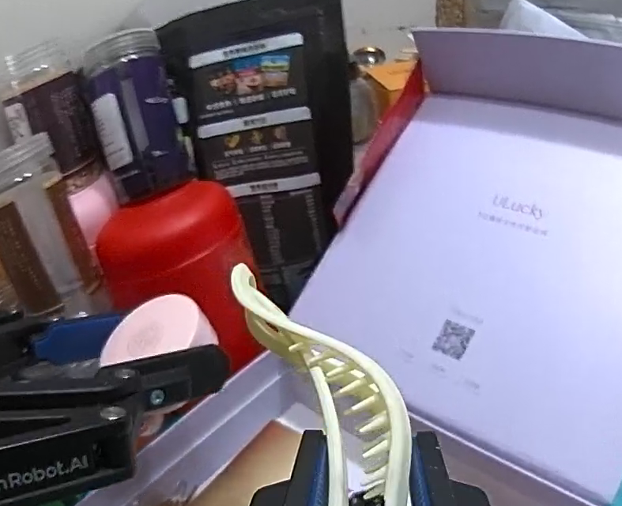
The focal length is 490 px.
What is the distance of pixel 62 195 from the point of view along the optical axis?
0.27 meters

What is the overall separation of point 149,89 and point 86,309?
0.497 ft

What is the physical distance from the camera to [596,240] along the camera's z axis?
0.23 m

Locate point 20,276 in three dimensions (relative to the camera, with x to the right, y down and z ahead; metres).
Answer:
(-0.180, 0.008, 0.263)

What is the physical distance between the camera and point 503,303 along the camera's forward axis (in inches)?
9.60

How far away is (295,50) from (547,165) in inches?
7.32

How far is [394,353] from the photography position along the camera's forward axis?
265mm

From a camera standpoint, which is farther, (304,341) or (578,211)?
(578,211)

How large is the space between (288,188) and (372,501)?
28.0cm

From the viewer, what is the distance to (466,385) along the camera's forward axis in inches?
9.15

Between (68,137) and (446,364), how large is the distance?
11.86 inches

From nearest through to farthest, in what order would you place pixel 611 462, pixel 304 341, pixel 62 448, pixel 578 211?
pixel 62 448 < pixel 304 341 < pixel 611 462 < pixel 578 211

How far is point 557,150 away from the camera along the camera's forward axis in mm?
274

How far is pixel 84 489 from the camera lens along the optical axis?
0.11m

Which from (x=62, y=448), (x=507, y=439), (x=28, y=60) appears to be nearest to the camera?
(x=62, y=448)

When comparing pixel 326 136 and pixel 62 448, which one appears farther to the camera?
pixel 326 136

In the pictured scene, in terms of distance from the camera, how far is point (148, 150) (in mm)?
317

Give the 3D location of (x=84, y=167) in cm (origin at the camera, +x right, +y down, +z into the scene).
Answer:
(-17.3, -6.9, 34.2)

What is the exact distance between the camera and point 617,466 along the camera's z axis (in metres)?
0.17

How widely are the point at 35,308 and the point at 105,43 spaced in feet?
0.60

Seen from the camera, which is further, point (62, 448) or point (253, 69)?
point (253, 69)

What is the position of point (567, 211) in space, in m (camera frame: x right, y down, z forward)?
(0.144, -0.027, 0.250)

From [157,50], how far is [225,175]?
0.11 metres
